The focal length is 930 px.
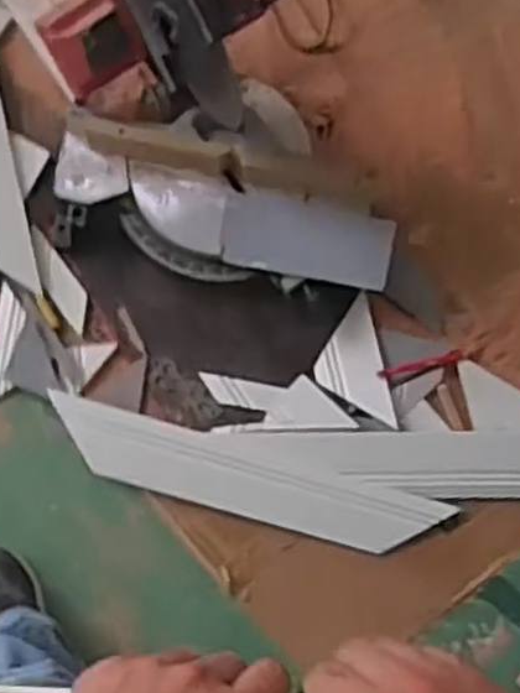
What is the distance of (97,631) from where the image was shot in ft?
4.299

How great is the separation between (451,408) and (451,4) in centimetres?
63.1

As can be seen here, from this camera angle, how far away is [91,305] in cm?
138.3

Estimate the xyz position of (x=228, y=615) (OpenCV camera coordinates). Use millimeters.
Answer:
(-46, 395, 1321)

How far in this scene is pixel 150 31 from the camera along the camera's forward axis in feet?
4.142

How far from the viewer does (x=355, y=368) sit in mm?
1375

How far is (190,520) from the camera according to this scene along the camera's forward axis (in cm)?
133.9

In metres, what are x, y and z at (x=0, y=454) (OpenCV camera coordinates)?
(-0.378, 0.159, 1.336)

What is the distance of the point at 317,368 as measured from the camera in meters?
1.381

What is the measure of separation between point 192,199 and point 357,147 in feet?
0.904

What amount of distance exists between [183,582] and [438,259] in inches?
23.79

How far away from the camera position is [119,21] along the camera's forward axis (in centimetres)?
127.1

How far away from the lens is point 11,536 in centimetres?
131.4

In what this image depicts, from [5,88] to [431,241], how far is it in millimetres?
658

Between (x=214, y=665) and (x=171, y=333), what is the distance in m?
0.958

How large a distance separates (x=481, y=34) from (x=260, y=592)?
91.7 centimetres

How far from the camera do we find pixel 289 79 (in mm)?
1492

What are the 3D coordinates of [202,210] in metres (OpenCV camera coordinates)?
(-0.082, -0.181, 1.353)
